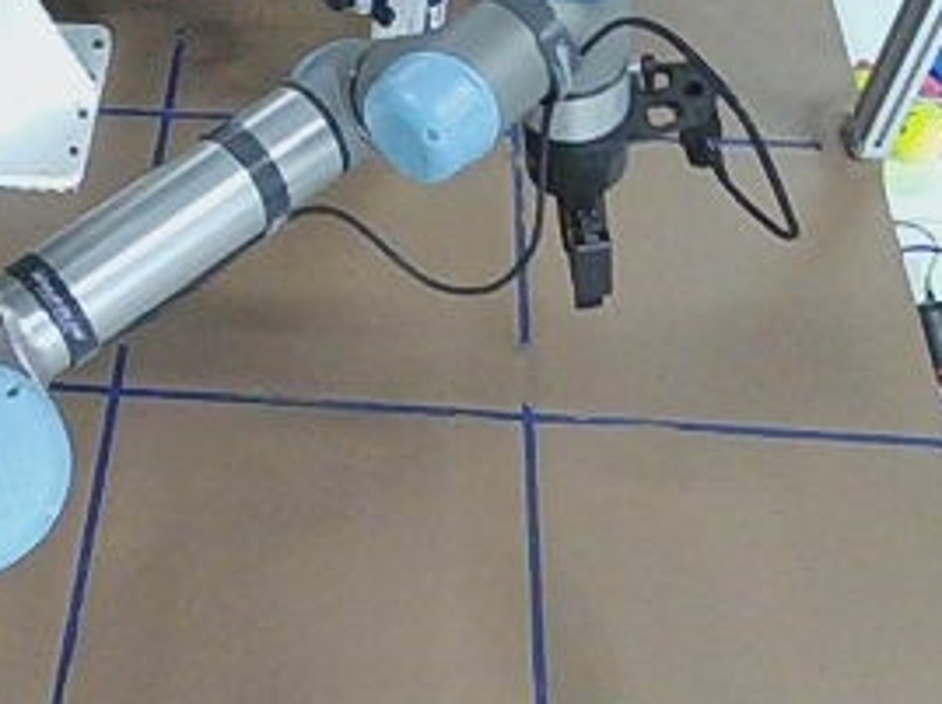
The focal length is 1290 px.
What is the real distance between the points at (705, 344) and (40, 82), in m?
0.765
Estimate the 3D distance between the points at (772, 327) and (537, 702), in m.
0.491
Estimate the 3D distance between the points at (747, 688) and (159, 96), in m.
0.909
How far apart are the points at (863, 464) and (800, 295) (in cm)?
20.5
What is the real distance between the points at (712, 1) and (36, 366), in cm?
116.5
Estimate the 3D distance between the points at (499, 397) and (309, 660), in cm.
33.6
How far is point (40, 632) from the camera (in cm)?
110.4
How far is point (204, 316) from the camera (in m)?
1.308
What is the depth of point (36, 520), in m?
0.670
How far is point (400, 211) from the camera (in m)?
1.400
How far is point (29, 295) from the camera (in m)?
0.809
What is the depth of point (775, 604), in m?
1.118
